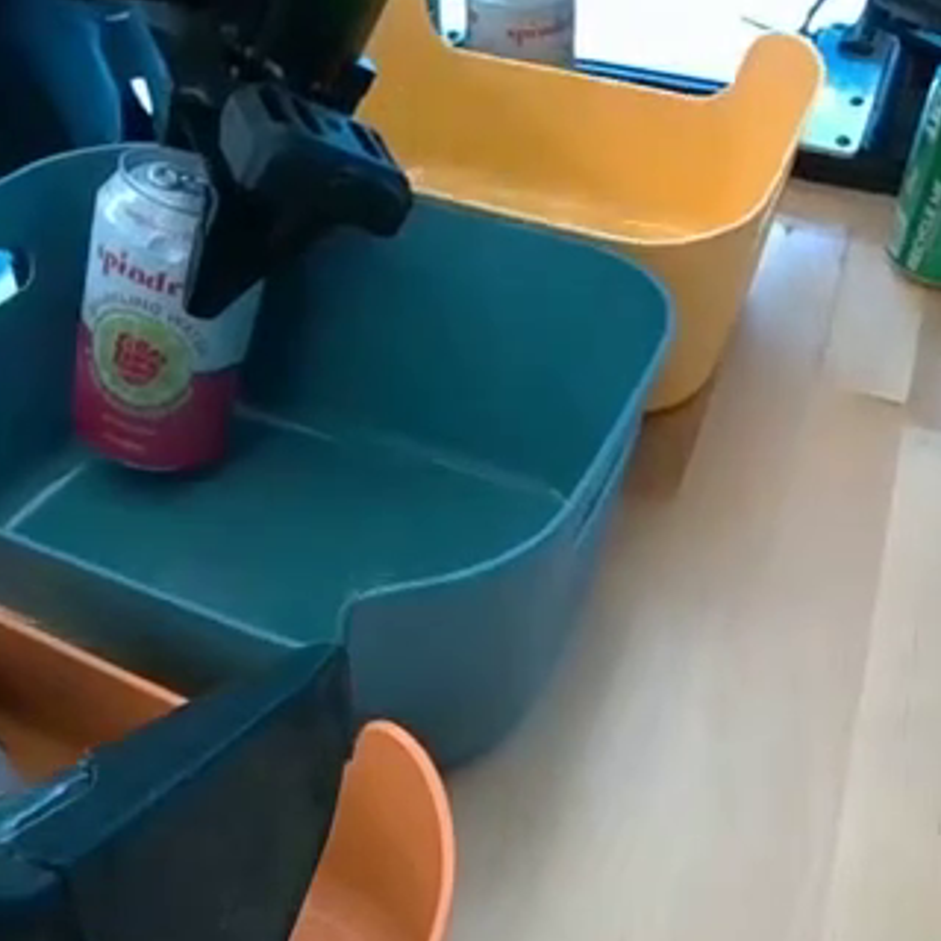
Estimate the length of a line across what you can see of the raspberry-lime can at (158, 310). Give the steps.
True size: about 6.1 cm
Opposite edges: (84, 301), (250, 322)
Size in the image = sqrt((250 - 84)^2 + (322 - 301)^2) = 167 px
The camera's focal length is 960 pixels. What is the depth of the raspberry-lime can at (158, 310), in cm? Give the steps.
Depth = focal length * true size / size in the image = 960 * 6.1 / 167 = 35.1 cm
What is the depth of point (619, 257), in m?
0.34
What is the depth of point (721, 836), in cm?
33.4
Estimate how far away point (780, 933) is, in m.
0.31
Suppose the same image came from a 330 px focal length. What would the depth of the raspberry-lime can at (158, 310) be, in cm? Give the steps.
Depth = focal length * true size / size in the image = 330 * 6.1 / 167 = 12.1 cm
